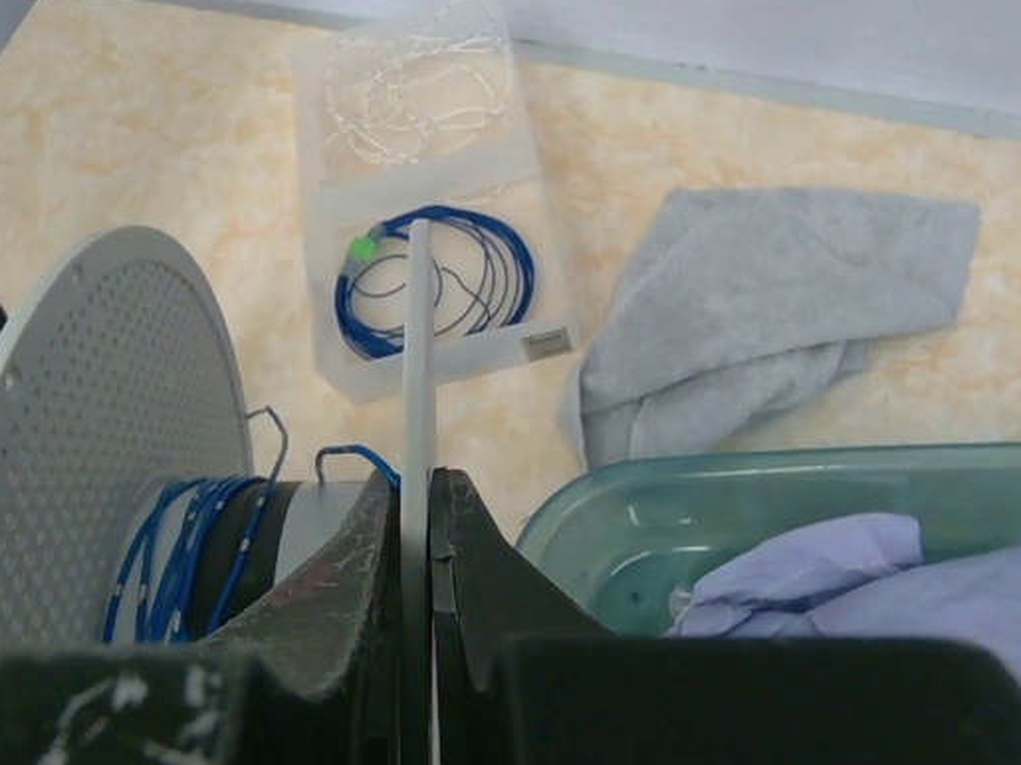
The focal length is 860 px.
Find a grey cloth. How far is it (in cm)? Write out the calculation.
Position in the image: (774, 274)
Edge pixels: (570, 381), (931, 200)
Apparent size = √((931 - 570)² + (381 - 200)²) = 404 px
Real size ≈ 26.3 cm
Depth = focal length · real size / apparent size = 860 · 26.3 / 404 = 56.0 cm
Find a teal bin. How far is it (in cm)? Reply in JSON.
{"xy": [645, 522], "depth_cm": 48.2}
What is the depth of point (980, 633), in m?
0.387
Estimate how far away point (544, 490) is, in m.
0.548
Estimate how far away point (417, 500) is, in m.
0.119
